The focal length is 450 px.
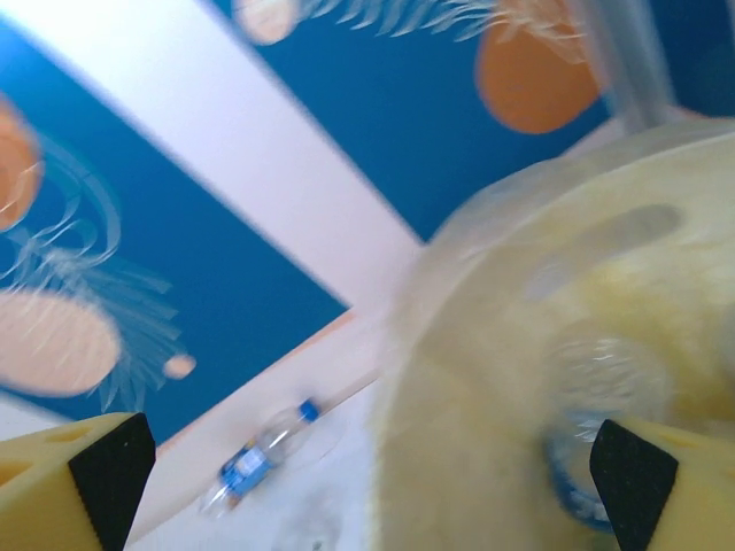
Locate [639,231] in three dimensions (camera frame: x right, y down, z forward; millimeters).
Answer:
(143, -23, 234)

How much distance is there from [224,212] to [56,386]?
13.61 inches

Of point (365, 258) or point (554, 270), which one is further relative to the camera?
point (365, 258)

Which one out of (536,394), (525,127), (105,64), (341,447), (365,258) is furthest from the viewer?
(341,447)

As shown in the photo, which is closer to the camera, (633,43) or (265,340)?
(633,43)

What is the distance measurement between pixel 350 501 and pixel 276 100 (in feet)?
1.550

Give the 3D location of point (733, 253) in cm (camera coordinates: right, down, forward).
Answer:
(19.0, -1.2, 23.0)

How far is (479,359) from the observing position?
0.829 ft

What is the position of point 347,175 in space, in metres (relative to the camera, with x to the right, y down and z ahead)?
(-0.019, -0.106, 0.476)

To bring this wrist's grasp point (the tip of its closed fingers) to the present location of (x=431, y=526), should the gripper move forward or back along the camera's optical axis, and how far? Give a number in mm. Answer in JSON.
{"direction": "forward", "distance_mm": 112}

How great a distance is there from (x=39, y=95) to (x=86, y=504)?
1.438 ft

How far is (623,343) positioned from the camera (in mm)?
271

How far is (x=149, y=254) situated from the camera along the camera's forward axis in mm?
493

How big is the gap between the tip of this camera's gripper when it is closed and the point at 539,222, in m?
0.172

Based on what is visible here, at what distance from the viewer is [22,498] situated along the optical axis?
0.061 m

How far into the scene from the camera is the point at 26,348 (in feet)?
1.772

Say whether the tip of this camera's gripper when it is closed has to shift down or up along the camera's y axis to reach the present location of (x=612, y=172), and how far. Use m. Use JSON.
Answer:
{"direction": "up", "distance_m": 0.083}

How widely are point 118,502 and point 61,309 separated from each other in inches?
20.80

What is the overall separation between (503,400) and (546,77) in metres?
0.344

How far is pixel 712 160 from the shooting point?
0.658 ft

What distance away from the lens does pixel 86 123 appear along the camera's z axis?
0.406m

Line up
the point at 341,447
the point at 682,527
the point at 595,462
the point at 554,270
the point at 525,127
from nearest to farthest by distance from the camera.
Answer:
the point at 682,527 < the point at 595,462 < the point at 554,270 < the point at 525,127 < the point at 341,447

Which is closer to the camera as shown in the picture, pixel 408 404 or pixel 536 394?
pixel 408 404

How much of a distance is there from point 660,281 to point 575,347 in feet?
0.194

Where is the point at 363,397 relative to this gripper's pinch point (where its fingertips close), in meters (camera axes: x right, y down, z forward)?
(-0.004, 0.144, 0.561)

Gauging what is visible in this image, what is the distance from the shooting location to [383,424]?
8.30 inches

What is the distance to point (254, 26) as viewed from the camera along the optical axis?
38.3 centimetres
